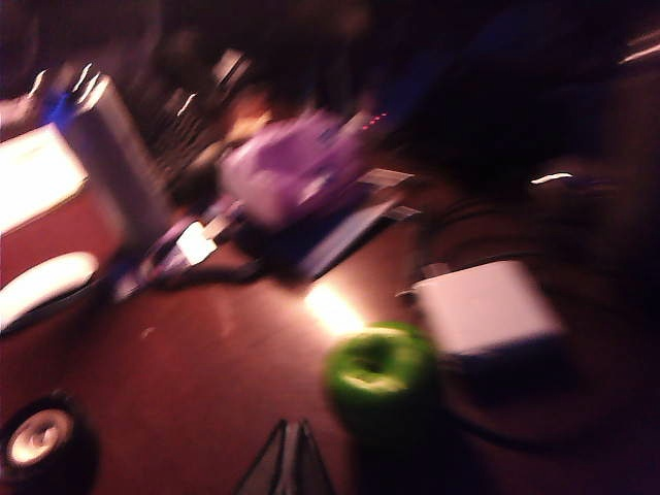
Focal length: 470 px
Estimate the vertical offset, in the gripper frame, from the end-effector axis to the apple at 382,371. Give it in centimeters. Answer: 13.4 down
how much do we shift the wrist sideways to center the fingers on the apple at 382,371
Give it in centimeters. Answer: 3.4 to the right
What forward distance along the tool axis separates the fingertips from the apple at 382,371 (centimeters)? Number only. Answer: 14.3
